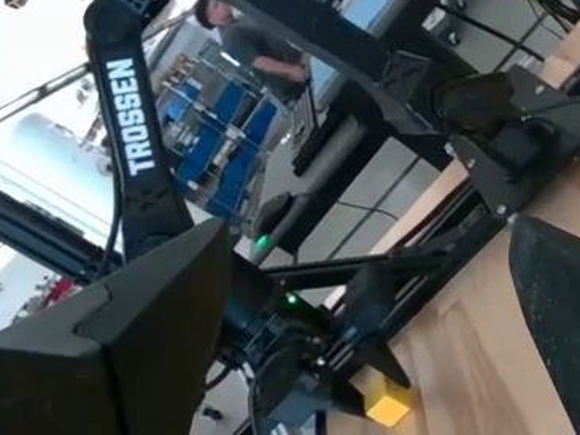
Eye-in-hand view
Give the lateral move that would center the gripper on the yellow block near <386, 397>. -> 4.5cm right
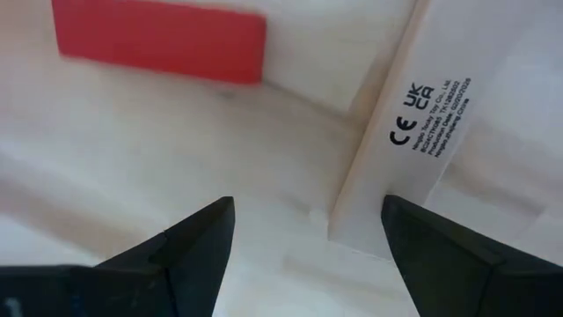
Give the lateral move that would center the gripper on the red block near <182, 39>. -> 4.4cm left
